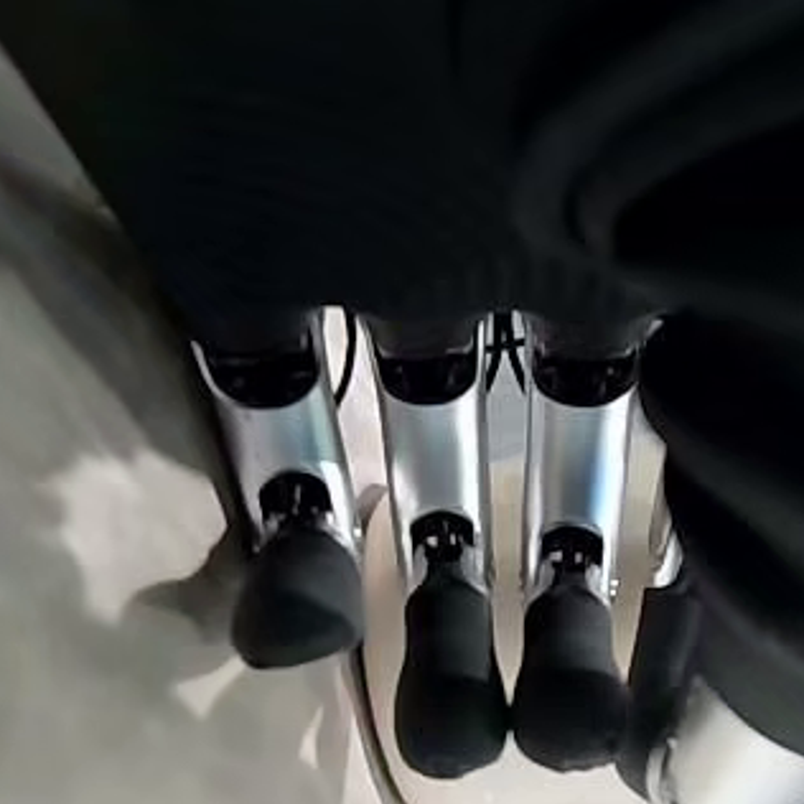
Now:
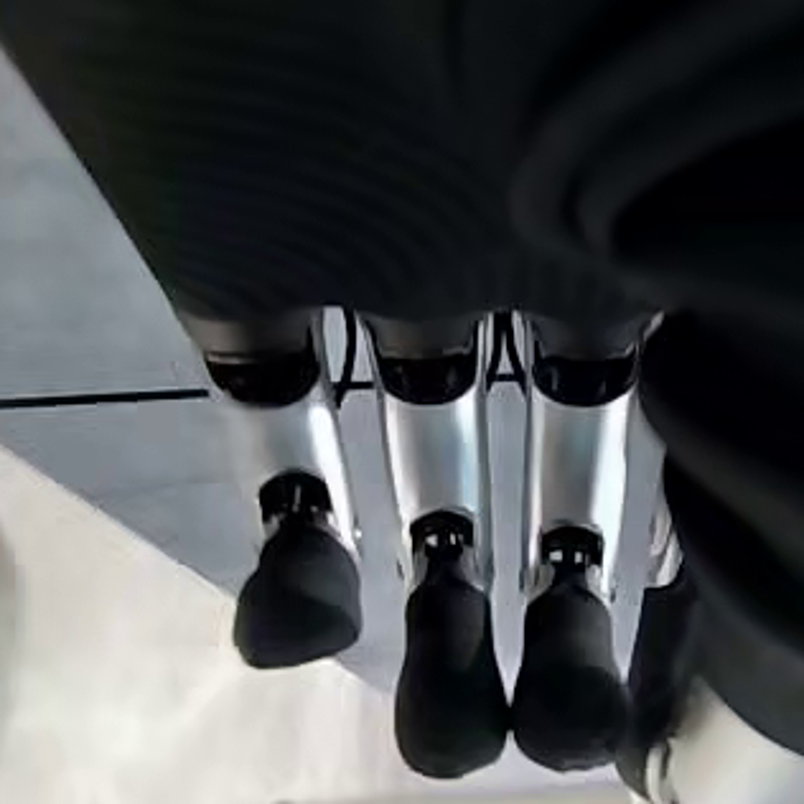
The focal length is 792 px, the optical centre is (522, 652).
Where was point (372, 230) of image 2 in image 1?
on the gripper
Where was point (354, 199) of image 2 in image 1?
on the gripper
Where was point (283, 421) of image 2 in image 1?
on the gripper
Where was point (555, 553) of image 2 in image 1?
on the gripper
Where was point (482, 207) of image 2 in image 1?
on the gripper
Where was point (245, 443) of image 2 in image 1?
on the gripper
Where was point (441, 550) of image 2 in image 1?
on the gripper
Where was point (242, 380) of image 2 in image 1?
on the gripper
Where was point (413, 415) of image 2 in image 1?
on the gripper
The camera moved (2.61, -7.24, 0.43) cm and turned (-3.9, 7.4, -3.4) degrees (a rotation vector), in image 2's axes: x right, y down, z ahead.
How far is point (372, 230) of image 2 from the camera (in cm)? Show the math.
In image 1: it moves with the camera, so can't triangulate
Estimated depth ≈ 6.8 cm
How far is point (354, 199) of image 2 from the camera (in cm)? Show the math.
In image 1: it moves with the camera, so can't triangulate
Estimated depth ≈ 6.5 cm
